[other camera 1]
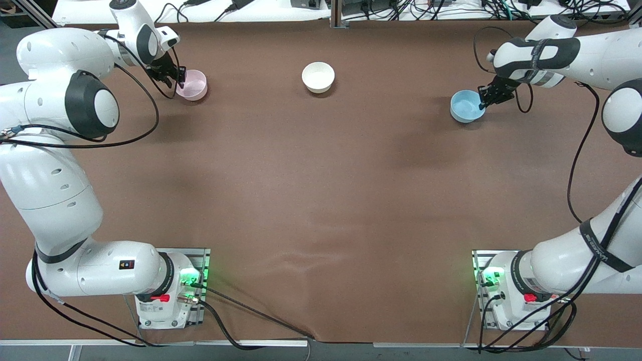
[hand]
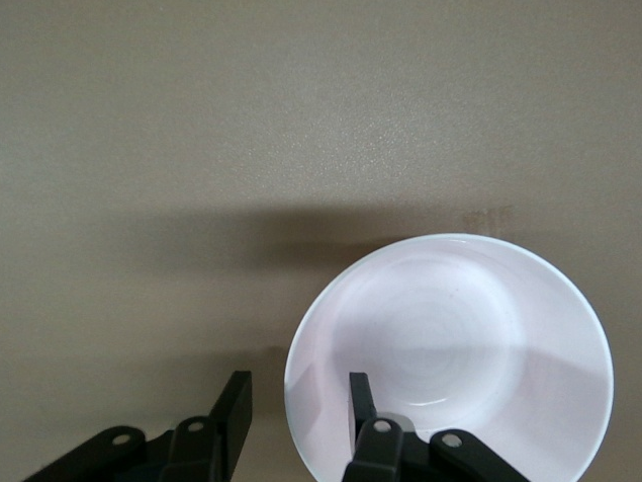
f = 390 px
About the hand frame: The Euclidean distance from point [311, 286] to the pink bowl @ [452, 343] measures 7cm.
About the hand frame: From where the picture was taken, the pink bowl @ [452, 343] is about 18cm away.
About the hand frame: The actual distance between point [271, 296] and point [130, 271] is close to 7cm.
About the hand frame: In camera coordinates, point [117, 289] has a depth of 19cm.
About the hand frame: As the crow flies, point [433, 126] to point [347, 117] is 4cm.
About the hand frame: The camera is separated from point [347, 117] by 17cm.
